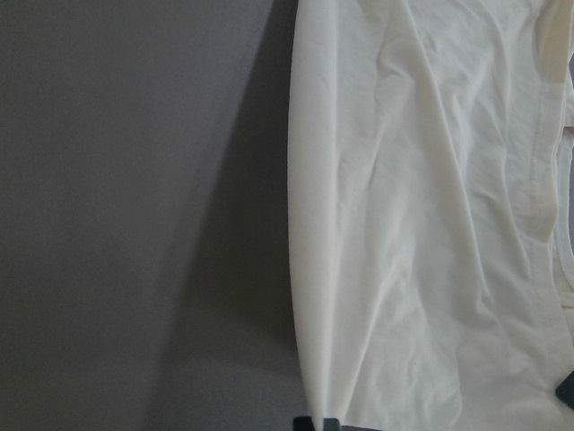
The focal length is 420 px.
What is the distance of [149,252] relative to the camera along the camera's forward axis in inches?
8.05

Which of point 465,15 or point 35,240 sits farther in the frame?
point 465,15

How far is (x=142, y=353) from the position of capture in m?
0.197

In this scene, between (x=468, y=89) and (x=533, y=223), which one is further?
(x=533, y=223)

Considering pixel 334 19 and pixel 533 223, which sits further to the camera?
pixel 533 223

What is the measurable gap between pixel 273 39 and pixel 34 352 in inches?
8.16

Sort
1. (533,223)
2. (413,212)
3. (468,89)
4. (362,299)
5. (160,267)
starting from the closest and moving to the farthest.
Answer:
(160,267)
(362,299)
(413,212)
(468,89)
(533,223)

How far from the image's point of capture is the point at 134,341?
196 mm

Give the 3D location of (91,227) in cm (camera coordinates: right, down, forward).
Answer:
(-9.1, 0.4, 19.4)

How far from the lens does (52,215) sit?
0.188 m

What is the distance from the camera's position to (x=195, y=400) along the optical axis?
8.06 inches

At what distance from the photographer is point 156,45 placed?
22.0 centimetres

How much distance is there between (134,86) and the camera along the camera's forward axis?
8.34 inches

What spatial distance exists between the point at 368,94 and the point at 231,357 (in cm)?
18.0

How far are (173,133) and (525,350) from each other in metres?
0.284

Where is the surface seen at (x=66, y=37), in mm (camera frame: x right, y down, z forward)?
(-106, -87, 200)

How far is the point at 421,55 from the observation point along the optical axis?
0.941 ft

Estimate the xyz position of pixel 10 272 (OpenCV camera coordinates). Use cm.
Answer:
(-11.8, 2.3, 17.8)

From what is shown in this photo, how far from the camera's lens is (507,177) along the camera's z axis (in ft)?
1.075

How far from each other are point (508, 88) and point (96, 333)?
0.344 metres

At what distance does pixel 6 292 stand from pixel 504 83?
364mm

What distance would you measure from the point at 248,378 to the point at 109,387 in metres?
0.067

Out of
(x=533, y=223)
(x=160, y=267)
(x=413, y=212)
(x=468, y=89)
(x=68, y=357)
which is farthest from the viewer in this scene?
(x=533, y=223)
